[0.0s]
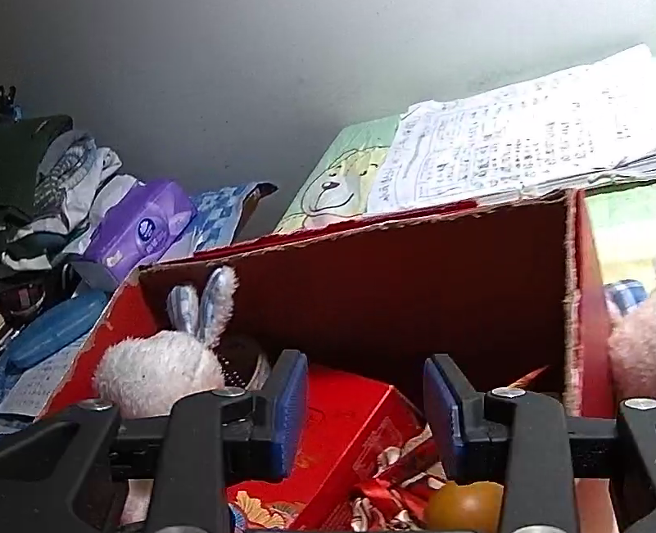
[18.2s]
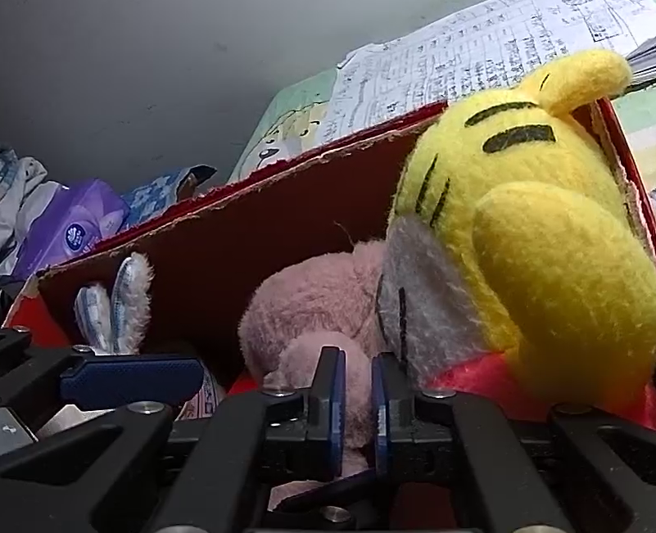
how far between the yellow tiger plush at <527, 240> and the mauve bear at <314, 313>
12.0 cm.
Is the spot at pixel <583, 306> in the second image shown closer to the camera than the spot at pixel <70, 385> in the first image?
Yes.
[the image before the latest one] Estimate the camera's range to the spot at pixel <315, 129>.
79.9 cm.
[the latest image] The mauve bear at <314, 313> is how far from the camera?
21.1 cm.
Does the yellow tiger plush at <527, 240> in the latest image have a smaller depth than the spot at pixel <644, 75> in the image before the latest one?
Yes.
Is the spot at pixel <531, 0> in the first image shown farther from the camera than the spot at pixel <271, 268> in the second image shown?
Yes.
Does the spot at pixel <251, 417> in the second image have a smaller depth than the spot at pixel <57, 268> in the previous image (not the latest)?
Yes.
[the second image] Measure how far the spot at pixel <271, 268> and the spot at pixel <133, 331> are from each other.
6.9 cm.
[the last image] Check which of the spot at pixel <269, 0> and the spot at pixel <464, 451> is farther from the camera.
The spot at pixel <269, 0>.
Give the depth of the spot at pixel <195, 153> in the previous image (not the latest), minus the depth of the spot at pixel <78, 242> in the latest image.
27.9 cm.
